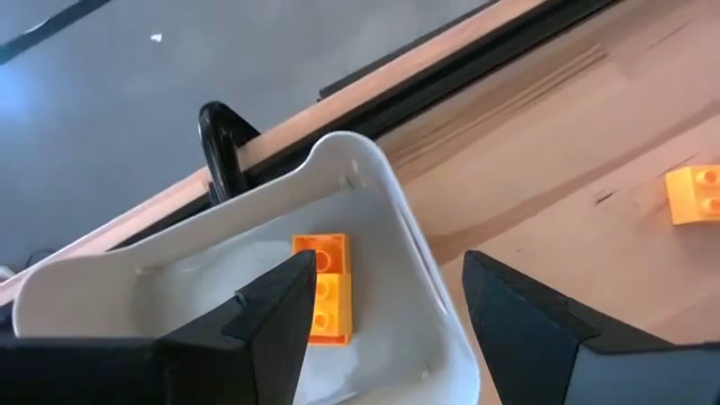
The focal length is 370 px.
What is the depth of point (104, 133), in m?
1.331
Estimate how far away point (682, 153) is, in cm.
22.9
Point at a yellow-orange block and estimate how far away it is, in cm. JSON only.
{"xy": [691, 181], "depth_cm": 20.7}
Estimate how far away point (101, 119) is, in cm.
134.2
